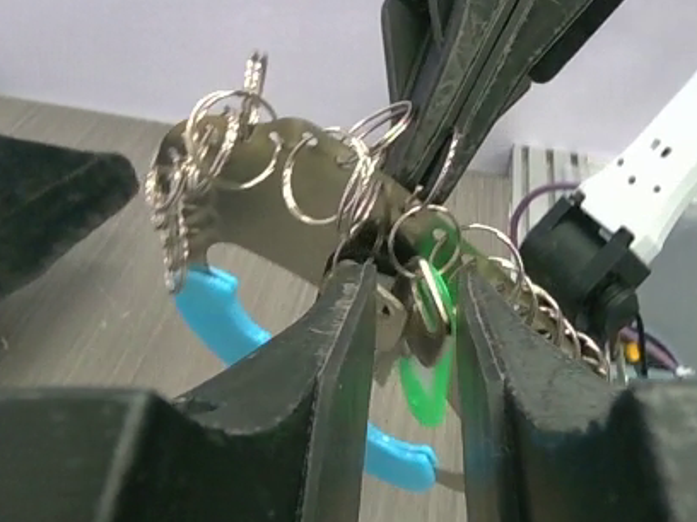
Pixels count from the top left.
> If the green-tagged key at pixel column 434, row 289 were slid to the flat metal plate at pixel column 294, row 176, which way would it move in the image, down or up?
Up
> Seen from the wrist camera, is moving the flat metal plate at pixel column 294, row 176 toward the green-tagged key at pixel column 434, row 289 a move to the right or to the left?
Right
